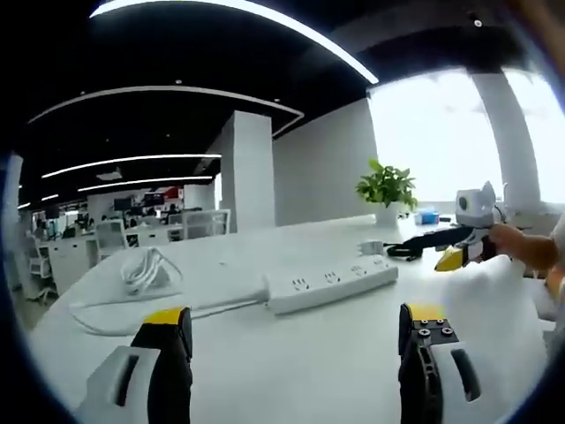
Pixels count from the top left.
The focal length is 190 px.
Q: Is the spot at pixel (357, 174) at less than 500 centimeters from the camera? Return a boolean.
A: True
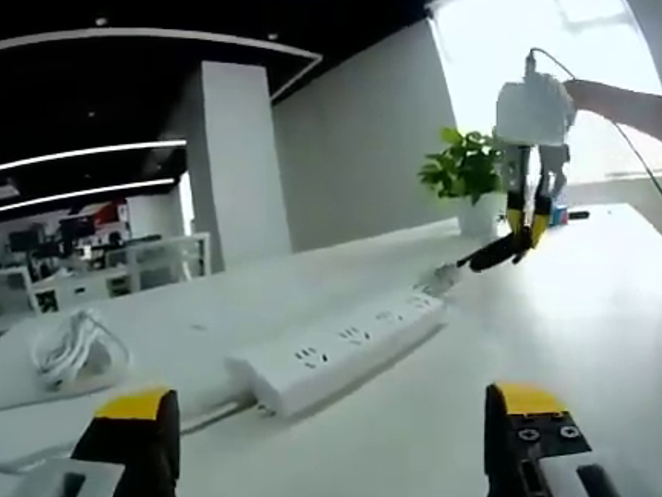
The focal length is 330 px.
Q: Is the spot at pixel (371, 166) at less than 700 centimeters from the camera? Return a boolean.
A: True
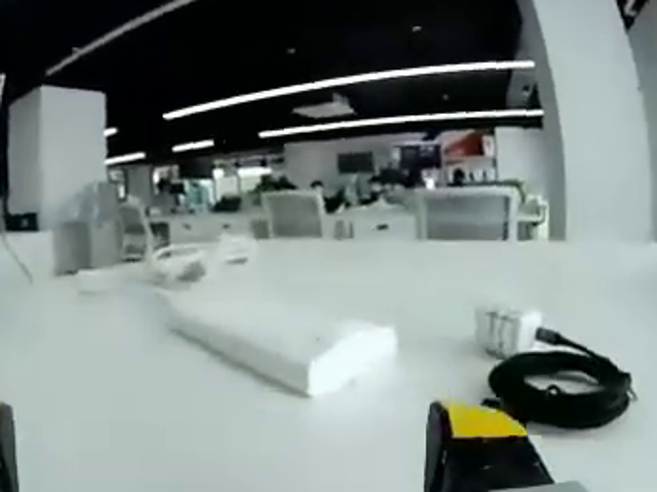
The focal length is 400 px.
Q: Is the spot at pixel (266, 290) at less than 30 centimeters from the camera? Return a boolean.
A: False
